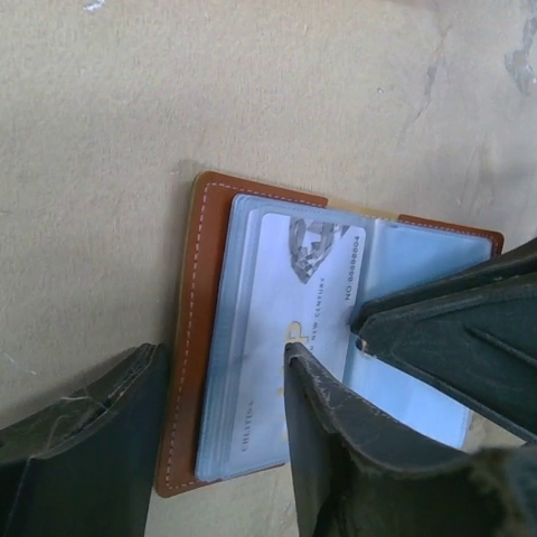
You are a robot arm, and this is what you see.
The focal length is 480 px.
Question: From the camera's viewpoint, on which side of the white credit card at (309, 254) is the wallet at (216, 189) not located: right or left?
Answer: Right.

Question: Assuming the lens faces north, is the wallet at (216, 189) west or east of the white credit card at (309, 254)?
Answer: West.

